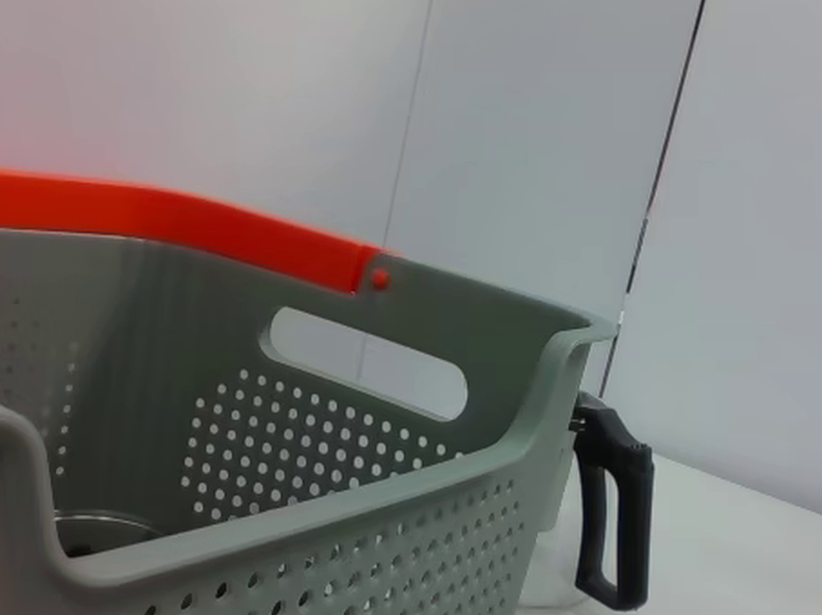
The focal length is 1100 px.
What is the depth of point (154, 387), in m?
0.527
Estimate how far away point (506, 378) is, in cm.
44.9
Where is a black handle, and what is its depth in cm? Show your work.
Location: (605, 445)
Opposite edges: (612, 409), (616, 609)
Size in the image = √((616 − 612)² + (609 − 409)²) = 200 px
Actual size ≈ 11.0 cm
Depth = focal length × actual size / size in the image = 1100 × 11.0 / 200 = 60.5 cm
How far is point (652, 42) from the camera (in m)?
0.921
